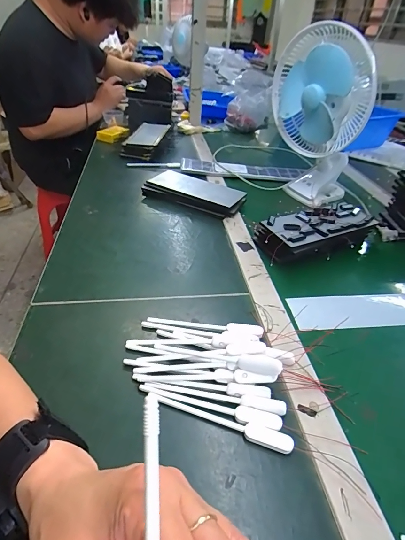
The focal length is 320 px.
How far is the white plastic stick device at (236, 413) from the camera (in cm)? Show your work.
Endpoints: (139, 389), (282, 423)
Actual size ≈ 14.7 cm
Apparent size = √((282 − 139)² + (423 − 389)²) = 147 px
Distance = focal length × actual size / apparent size = 320 × 14.7 / 147 = 32.0 cm
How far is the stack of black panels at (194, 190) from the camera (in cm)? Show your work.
Endpoints: (148, 179), (240, 206)
Actual size ≈ 20.7 cm
Apparent size = √((240 − 148)² + (206 − 179)²) = 96 px
Distance = focal length × actual size / apparent size = 320 × 20.7 / 96 = 69.0 cm
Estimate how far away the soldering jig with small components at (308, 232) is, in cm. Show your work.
Endpoints: (256, 245), (379, 222)
Actual size ≈ 21.9 cm
Apparent size = √((379 − 256)² + (245 − 222)²) = 125 px
Distance = focal length × actual size / apparent size = 320 × 21.9 / 125 = 56.1 cm
